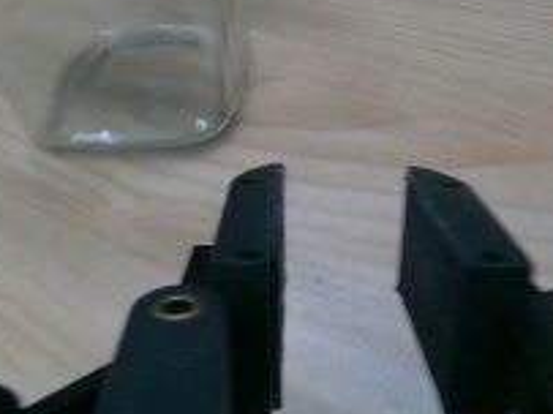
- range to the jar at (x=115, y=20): 15.8 centimetres
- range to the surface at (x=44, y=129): 19.2 centimetres
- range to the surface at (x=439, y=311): 8.3 centimetres
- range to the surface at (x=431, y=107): 19.5 centimetres
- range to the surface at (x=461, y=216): 8.6 centimetres
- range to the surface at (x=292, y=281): 15.8 centimetres
